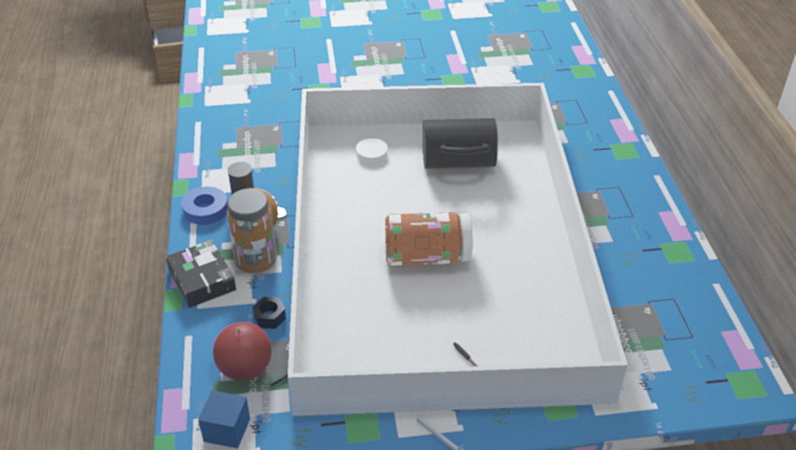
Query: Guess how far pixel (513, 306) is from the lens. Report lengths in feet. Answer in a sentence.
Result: Pixel (513, 306) is at a depth of 4.1 ft.
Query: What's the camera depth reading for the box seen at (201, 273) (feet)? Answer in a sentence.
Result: The camera is separated from the box seen at (201, 273) by 4.1 ft.
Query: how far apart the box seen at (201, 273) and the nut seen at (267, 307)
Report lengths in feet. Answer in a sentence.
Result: Between the box seen at (201, 273) and the nut seen at (267, 307), the distance is 0.3 ft.
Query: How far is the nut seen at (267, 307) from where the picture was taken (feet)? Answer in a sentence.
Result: The distance between the lens and the nut seen at (267, 307) is 4.1 ft.
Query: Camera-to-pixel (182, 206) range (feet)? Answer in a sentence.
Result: Relative to the camera, pixel (182, 206) sits at a depth of 4.5 ft.
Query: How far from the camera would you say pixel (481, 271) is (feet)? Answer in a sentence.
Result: The depth of pixel (481, 271) is 4.3 ft.
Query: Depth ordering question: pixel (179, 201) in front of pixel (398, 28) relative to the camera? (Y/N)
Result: Y
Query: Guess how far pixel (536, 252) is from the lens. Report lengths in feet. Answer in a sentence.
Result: Measured from the camera, pixel (536, 252) is 4.4 ft away.
